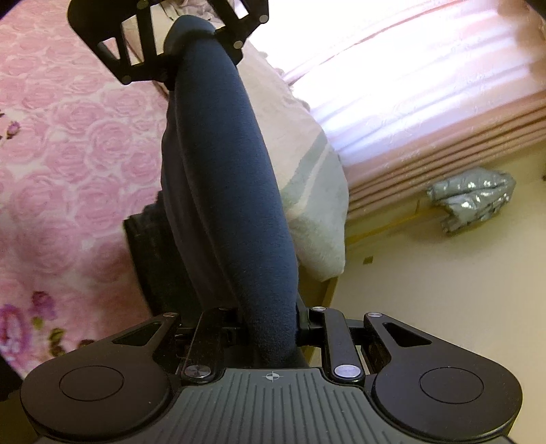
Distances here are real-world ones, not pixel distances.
The estimated distance from the spot at column 316, row 175 to the spot at column 336, row 116 is 124.3 centimeters.
As the crow flies, the spot at column 62, row 191 to the spot at column 106, row 116 is 23.7 centimeters.
Relative to the camera, the spot at column 311, row 131 sits at a depth of 113.9 centimeters.
Relative to the camera, the spot at column 336, row 116 sits at a depth of 190.4 centimeters.
Between the spot at column 235, row 144 and the spot at column 316, row 175, the object deeper in the scene is the spot at column 316, row 175.
Along the camera's viewing axis, the spot at column 62, row 191 is 36.8 centimeters out.
From the spot at column 311, row 131 to the spot at column 235, row 144 it is 116.9 centimeters.
